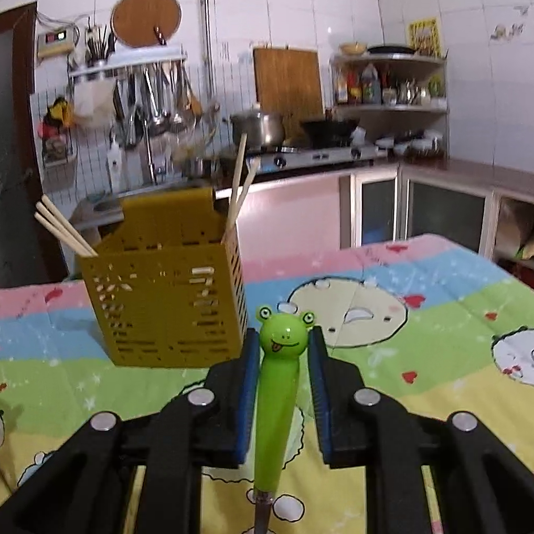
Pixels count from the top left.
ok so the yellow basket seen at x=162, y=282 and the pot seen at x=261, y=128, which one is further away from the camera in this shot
pot

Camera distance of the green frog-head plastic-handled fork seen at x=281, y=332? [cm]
11.6

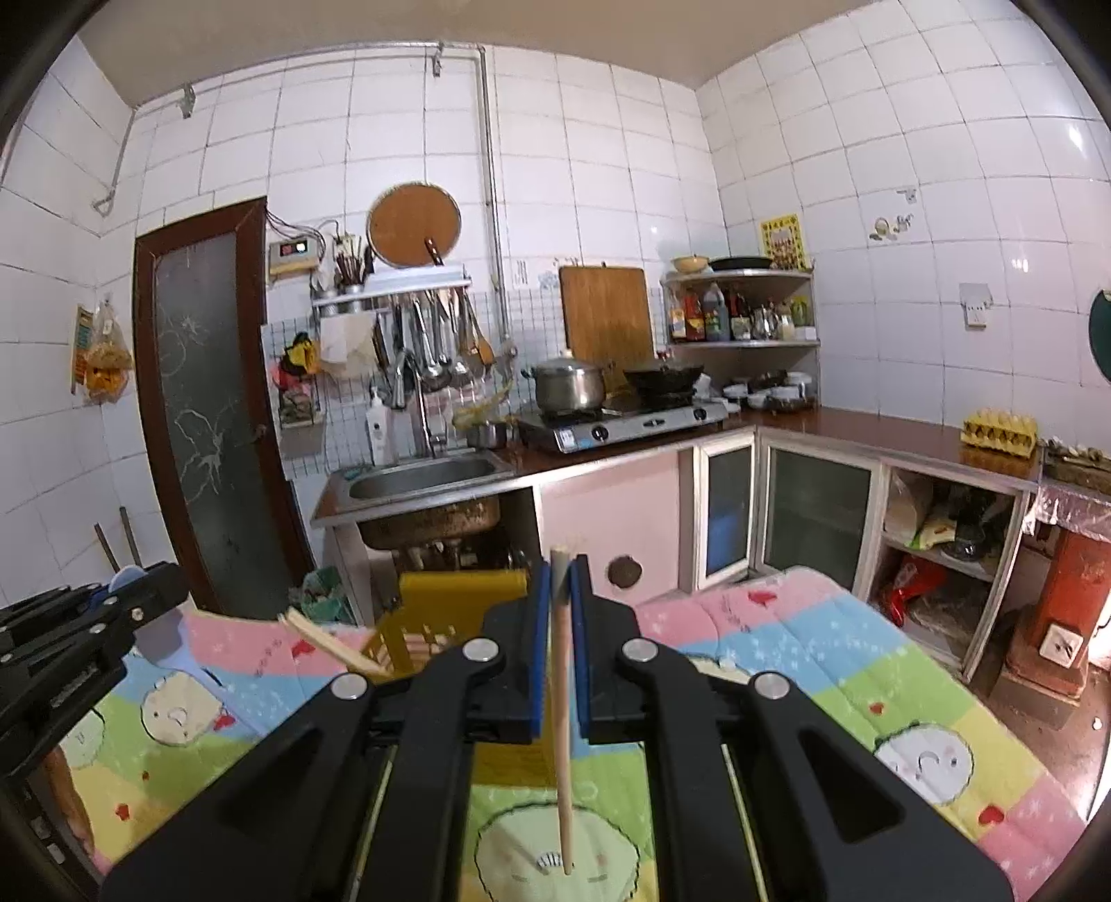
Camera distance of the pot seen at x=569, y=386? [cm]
138.4

